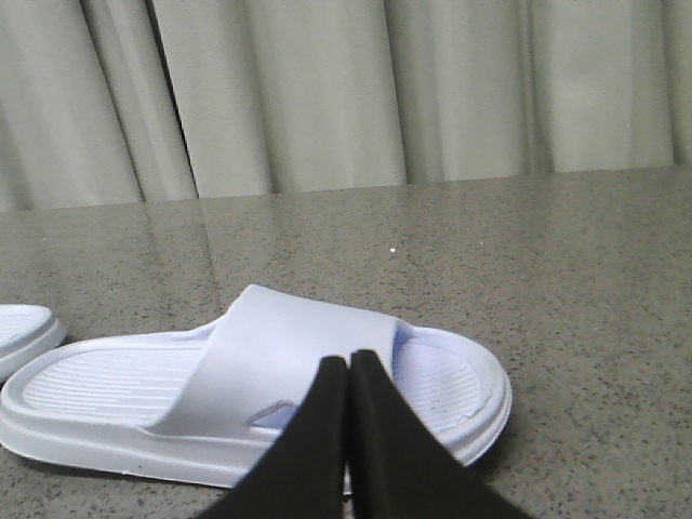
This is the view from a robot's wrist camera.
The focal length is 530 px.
L/R of the slipper at (178, 406) w.r.t. gripper = left
forward distance from fingertips along the gripper's axis to the slipper at (178, 406) = 7.6 centimeters
TCP vertical move in camera frame for the slipper at (178, 406) = down
